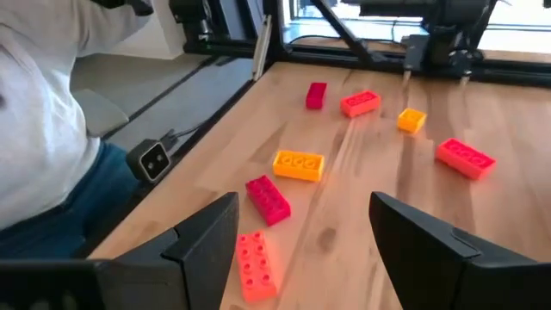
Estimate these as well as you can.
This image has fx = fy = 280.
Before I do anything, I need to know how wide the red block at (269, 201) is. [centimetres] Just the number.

3.4

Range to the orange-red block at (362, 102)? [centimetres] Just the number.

48.3

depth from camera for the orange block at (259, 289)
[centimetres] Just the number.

26.1

